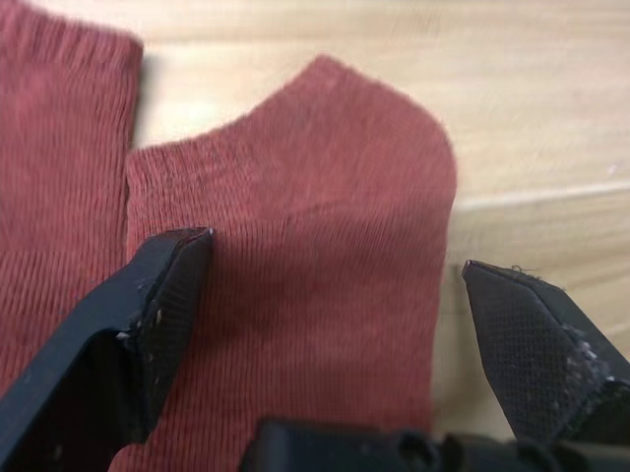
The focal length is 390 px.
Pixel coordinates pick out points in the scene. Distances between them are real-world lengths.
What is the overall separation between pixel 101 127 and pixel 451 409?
4.81 inches

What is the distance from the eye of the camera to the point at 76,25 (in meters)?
0.114

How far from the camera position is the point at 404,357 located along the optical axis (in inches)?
3.98

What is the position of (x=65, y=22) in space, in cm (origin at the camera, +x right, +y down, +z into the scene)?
(-7.3, -6.3, 11.3)

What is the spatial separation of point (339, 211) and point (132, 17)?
0.319 ft

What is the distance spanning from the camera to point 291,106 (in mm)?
122

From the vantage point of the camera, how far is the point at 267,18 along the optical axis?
0.143 m

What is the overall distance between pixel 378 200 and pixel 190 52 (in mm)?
83

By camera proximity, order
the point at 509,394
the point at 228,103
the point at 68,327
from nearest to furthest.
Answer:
1. the point at 68,327
2. the point at 509,394
3. the point at 228,103

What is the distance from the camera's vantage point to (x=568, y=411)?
0.215ft

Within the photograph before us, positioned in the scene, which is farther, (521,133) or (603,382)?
(521,133)

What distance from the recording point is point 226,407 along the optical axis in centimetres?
8.9

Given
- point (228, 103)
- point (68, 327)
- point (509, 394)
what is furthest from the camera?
point (228, 103)

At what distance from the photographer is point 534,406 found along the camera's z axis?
7.4 centimetres

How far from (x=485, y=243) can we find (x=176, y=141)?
0.323 feet

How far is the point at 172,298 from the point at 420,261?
0.069 m

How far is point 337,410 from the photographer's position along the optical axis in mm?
95

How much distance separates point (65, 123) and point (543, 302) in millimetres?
126

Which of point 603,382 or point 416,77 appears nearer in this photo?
point 603,382

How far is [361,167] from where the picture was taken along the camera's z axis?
11.5 centimetres

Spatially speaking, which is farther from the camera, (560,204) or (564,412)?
(560,204)

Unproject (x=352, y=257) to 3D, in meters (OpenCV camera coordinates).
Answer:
(0.010, 0.005, 0.106)

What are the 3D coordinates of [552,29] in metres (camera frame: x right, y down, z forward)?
(0.099, -0.086, 0.159)
